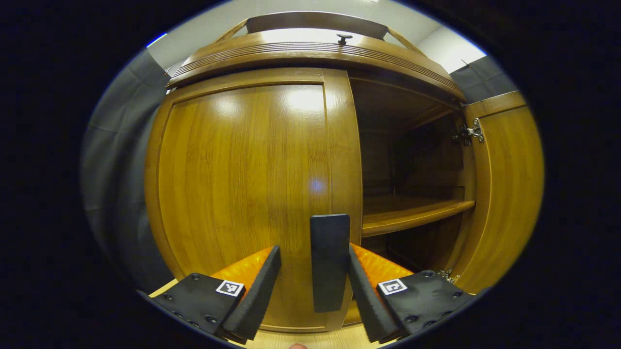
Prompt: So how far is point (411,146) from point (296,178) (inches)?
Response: Approximately 16.8in.

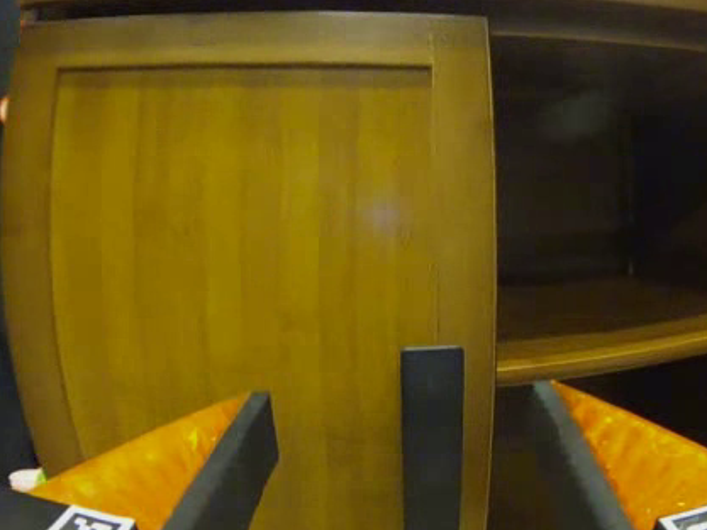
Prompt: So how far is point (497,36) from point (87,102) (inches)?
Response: Approximately 9.6in.

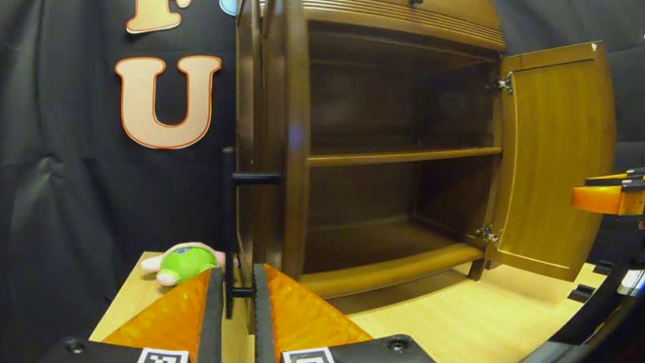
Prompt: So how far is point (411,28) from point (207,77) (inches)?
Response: Approximately 24.1in.

